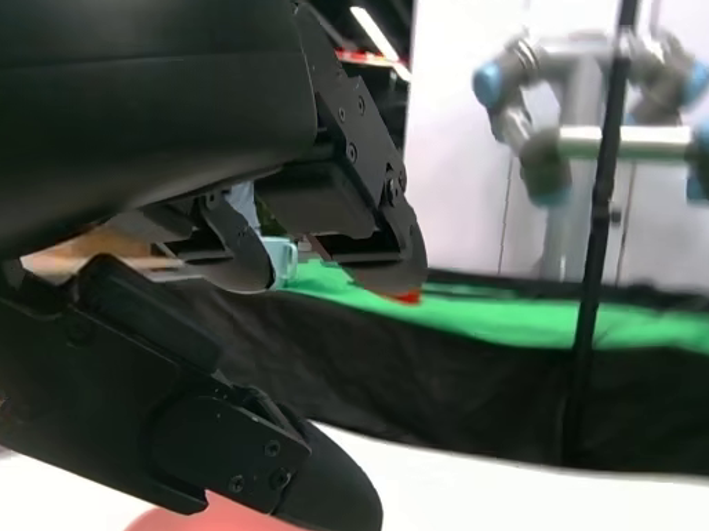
Operator: Give the depth of the surface at column 493, row 156 relative to the camera. [m]
Robot: roughly 2.24 meters
Operator: Give the depth of the surface at column 483, row 117 relative to the camera. [m]
Robot: roughly 2.24 meters
Operator: Give the depth of the surface at column 680, row 426 relative to the camera. [m]
Robot: roughly 0.80 meters
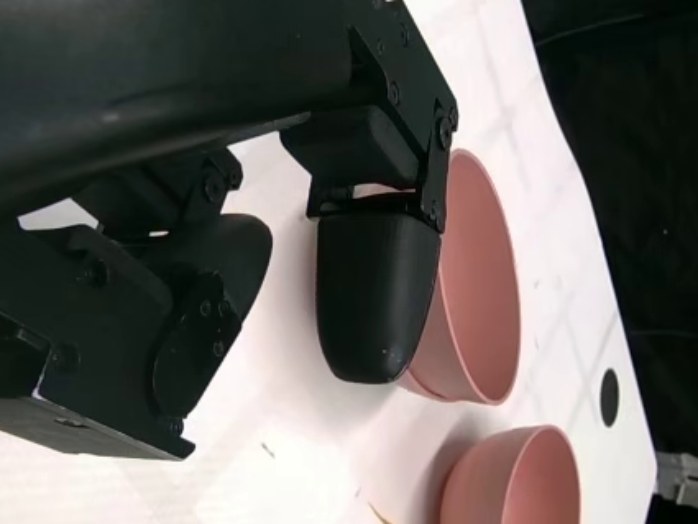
Operator: Give the depth of the surface at column 257, row 362 relative to the camera. [m]
Robot: roughly 0.29 meters
Operator: Give the depth of the surface at column 531, row 28 relative to the camera. [m]
Robot: roughly 0.86 meters
Operator: Give the depth of the surface at column 661, row 184 relative to the camera. [m]
Robot: roughly 0.87 meters
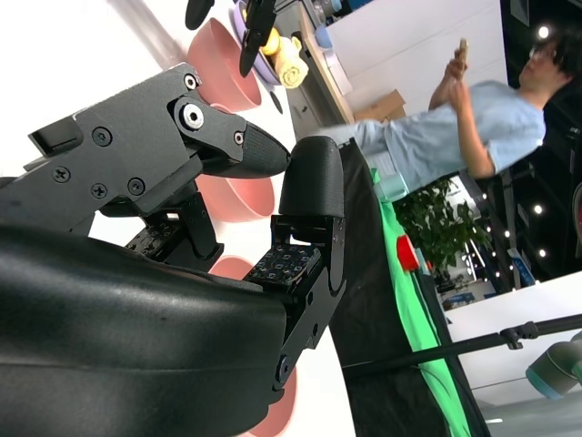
Operator: Give the depth of the green cloth seen at column 412, row 314 relative to the camera. [m]
Robot: roughly 0.88 meters
Operator: Give the depth of the surface at column 470, row 360 relative to the camera. [m]
Robot: roughly 2.00 meters
Operator: Give the depth of the surface at column 522, row 215 relative to the camera. [m]
Robot: roughly 4.41 meters
